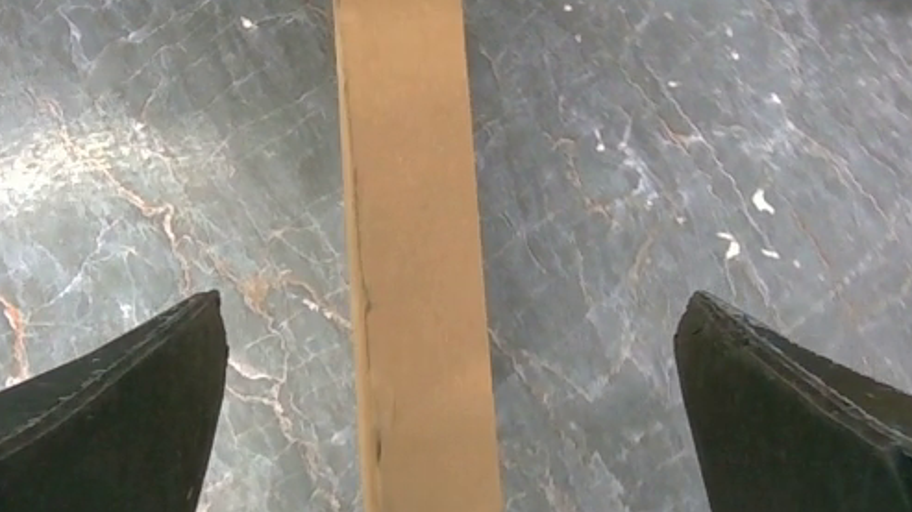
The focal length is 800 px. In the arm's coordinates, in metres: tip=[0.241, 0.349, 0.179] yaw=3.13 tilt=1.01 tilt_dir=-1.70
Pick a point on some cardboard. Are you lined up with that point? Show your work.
Cardboard: at (411, 187)
Going straight down, the gripper lands at: (428, 308)
Error right in the picture ≈ -0.004 m
Error up in the picture ≈ 0.028 m
Picture right, in the arm's axes = (cos(yaw), sin(yaw)) = (cos(3.13), sin(3.13)) = (-1.000, 0.012)
Picture up, in the arm's axes = (-sin(yaw), cos(yaw)) = (-0.012, -1.000)
Move = error right * picture right + error up * picture up = -0.004 * (-1.000, 0.012) + 0.028 * (-0.012, -1.000) = (0.004, -0.028) m
Target = tip + move = (0.241, 0.349) + (0.004, -0.028) = (0.245, 0.321) m
Distance to move = sqrt(0.004^2 + (-0.028)^2) = 0.028 m
Lined up (within 0.02 m)? 0.028 >= 0.02, so no
